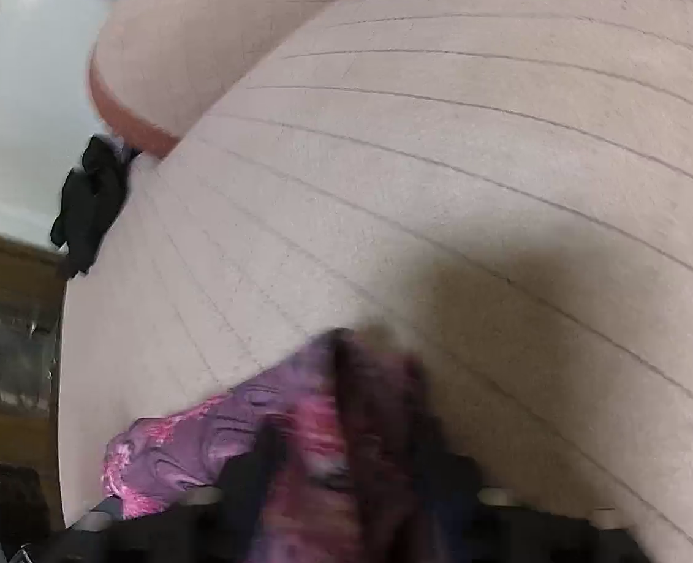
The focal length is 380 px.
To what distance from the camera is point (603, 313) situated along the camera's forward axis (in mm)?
98

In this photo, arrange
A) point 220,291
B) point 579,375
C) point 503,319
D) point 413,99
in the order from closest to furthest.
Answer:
point 579,375, point 503,319, point 413,99, point 220,291

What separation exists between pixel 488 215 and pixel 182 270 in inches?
10.25

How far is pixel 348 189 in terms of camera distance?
19.3 cm

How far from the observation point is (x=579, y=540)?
0.06 metres

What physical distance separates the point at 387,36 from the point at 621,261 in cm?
20.8

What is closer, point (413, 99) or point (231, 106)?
point (413, 99)

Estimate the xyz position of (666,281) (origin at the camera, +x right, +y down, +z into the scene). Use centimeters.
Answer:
(9.9, -0.4, 8.5)

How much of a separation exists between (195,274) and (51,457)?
115.0 cm

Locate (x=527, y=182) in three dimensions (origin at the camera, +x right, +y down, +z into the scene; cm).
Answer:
(6.8, -3.9, 12.8)

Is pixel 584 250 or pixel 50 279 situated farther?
pixel 50 279

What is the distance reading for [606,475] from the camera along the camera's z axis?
8.2 centimetres

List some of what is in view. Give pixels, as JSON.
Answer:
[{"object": "garment", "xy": [306, 515]}]

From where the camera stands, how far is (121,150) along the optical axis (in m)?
0.54

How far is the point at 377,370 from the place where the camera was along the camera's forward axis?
13.1cm

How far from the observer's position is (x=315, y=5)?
0.32 metres

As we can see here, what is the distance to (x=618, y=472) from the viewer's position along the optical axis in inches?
3.12

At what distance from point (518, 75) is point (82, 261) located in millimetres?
686
